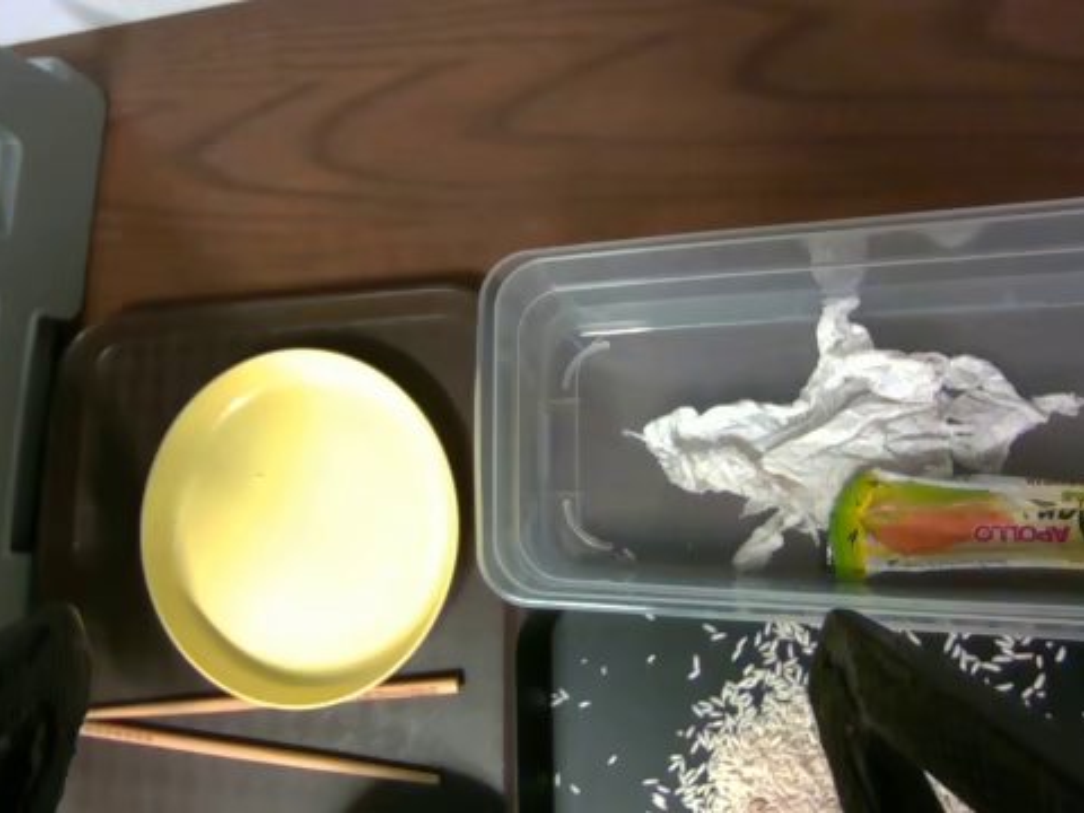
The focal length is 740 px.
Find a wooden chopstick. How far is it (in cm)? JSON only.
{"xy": [193, 744], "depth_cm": 40.2}
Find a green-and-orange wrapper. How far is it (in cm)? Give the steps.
Pixel: (915, 522)
Edge pixels: (999, 477), (999, 567)
Span in the image = 567 - 477 = 90 px
Actual span ≈ 3.5 cm
Depth = focal length × actual span / span in the image = 740 × 3.5 / 90 = 28.8 cm
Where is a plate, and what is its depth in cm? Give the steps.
Pixel: (299, 509)
Edge pixels: (299, 351), (299, 707)
Span in the image = 707 - 351 = 356 px
Actual span ≈ 18.7 cm
Depth = focal length × actual span / span in the image = 740 × 18.7 / 356 = 38.9 cm
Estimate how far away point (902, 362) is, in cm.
29.9
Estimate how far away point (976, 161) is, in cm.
32.9
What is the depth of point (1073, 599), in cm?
26.5
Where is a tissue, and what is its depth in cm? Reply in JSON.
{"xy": [911, 414], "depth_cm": 29.6}
